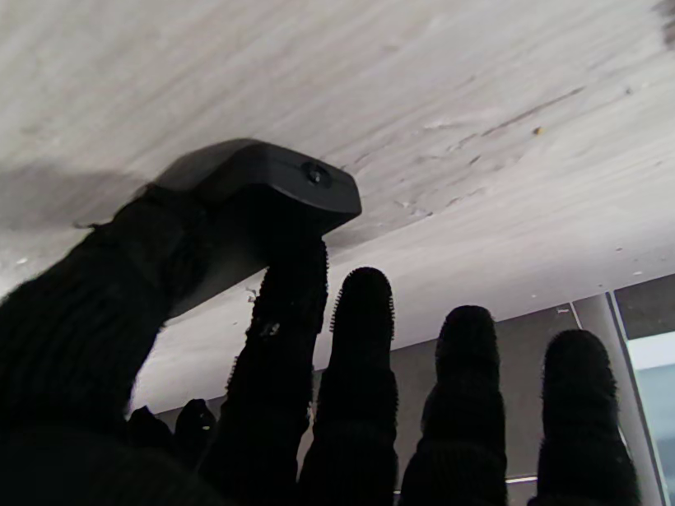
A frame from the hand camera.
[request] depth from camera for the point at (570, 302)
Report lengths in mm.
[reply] 406mm
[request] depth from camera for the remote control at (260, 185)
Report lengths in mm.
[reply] 93mm
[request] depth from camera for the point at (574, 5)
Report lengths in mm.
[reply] 78mm
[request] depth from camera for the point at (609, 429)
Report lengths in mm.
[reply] 119mm
